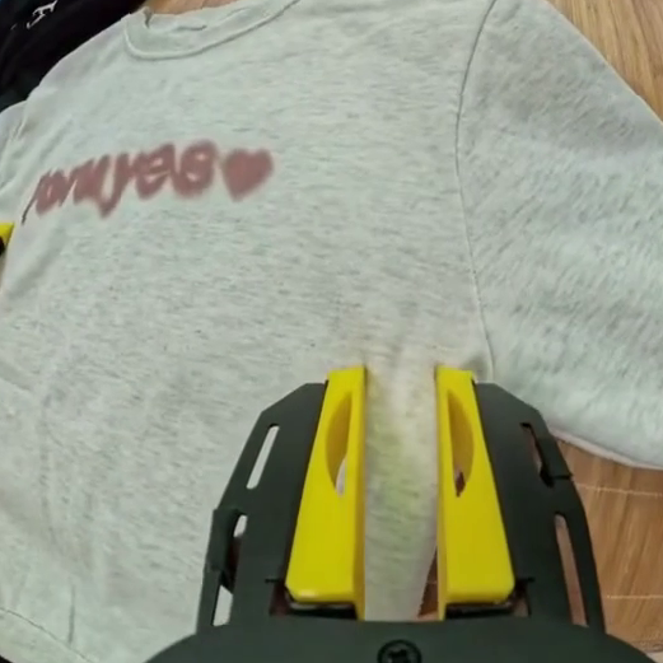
How far is pixel 652,636 located from pixel 622,551, in mm? Tell me briefly. -> Close to 88 mm.
Does pixel 186,577 fall at a range of less than 500 mm from the camera? Reply YES or NO. -> YES.
Is it the case that pixel 652,636 is closer to the camera than pixel 516,653? Reply YES or NO. -> NO.
How far off is pixel 622,551 from whoever took this picture, in mm? Tell me briefly. -> I'd say 138 mm.
